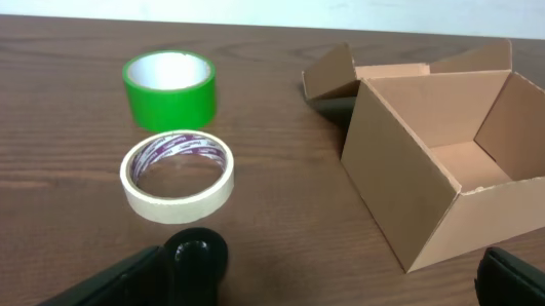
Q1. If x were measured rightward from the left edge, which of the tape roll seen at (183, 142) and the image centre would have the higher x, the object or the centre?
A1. The centre

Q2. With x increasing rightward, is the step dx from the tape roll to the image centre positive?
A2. Yes

